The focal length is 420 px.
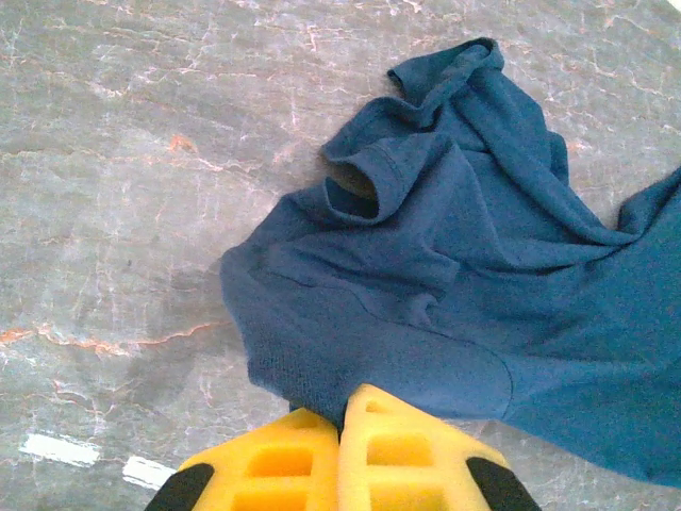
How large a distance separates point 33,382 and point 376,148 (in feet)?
0.881

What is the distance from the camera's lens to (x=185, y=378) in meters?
0.290

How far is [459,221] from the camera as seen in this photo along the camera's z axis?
32.2 cm

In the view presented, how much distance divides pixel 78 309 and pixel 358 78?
0.900 ft

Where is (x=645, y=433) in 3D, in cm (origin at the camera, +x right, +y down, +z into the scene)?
(27.8, 15.9, 37.1)

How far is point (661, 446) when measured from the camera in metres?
0.374

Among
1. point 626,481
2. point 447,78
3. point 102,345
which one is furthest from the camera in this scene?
point 626,481

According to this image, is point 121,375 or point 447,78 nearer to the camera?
point 121,375

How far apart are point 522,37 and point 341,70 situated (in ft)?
0.683

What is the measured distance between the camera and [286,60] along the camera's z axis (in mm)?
330

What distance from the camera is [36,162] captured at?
268mm

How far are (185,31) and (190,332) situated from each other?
22.0cm

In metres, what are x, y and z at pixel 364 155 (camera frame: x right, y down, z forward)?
(0.020, -0.069, 0.288)

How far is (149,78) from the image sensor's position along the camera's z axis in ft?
0.967

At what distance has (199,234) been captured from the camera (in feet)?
0.981

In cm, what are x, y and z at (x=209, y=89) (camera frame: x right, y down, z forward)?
(-9.4, -12.3, 30.9)

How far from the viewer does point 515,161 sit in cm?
36.9

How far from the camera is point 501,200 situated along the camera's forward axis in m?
0.378

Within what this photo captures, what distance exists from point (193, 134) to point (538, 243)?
12.06 inches

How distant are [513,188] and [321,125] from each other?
0.184m

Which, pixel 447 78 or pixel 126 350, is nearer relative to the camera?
pixel 126 350

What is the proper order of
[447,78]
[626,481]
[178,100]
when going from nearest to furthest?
[178,100]
[447,78]
[626,481]

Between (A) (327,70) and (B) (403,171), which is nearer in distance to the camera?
(B) (403,171)
